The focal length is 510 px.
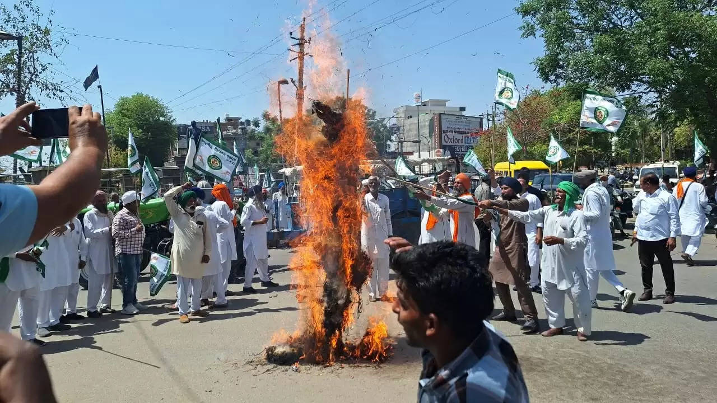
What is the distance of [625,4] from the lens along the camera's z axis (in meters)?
18.3

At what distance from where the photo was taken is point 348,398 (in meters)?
4.66

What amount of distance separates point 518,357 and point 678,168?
102ft

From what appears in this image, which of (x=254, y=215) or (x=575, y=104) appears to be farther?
(x=575, y=104)

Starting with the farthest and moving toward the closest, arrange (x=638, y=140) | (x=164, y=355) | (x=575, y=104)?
(x=638, y=140), (x=575, y=104), (x=164, y=355)

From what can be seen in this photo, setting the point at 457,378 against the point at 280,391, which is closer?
the point at 457,378

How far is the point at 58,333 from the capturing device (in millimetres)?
7320

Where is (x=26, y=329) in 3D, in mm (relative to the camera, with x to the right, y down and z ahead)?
(-4171, 1606, 6457)

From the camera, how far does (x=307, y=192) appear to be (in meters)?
5.63

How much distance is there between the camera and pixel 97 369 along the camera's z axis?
18.8 ft

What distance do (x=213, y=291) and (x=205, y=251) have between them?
6.80 feet

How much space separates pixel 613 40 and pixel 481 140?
94.1 feet

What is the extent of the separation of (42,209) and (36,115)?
25.2 inches

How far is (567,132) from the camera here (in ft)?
111

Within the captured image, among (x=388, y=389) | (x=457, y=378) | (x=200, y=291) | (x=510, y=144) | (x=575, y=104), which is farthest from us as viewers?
(x=575, y=104)

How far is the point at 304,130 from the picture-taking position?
5695 millimetres

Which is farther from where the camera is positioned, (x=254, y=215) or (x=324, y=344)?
(x=254, y=215)

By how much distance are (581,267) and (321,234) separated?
3.14 m

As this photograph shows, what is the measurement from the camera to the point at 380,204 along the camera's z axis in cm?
912

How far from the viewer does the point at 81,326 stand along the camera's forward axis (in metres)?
7.67

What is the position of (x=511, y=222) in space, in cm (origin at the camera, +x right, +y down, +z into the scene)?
(202, 28, 680)

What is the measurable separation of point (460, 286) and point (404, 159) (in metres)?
15.3

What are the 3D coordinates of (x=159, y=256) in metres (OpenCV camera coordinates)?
(-3.20, 0.89, 8.30)
